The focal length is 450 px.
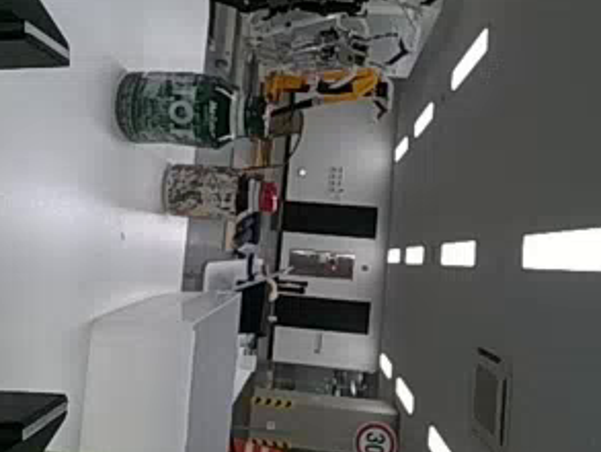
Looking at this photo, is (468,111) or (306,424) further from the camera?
(306,424)

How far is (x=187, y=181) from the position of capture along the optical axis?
0.510 metres

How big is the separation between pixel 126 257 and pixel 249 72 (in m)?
4.671

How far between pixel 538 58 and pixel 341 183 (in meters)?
4.754

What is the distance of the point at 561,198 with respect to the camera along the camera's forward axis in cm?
333.9

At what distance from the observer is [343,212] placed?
844.7 centimetres

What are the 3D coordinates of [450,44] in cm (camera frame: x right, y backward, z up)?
(211.5, -637.3, 257.9)

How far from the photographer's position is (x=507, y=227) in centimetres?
416.7

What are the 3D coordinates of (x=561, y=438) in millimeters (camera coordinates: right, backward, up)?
(1747, -3009, -1429)

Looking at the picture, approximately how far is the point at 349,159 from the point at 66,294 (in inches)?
326.08

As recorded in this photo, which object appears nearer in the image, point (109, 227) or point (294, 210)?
point (109, 227)

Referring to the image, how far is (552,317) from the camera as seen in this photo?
3.261m

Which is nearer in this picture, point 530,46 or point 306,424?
point 530,46

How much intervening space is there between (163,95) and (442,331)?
5769 mm

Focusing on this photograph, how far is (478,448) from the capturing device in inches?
167.70

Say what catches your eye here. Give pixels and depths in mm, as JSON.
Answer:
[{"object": "bin", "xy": [134, 381], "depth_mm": 372}]

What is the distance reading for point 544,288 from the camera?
3427 mm

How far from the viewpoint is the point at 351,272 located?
848.1 cm
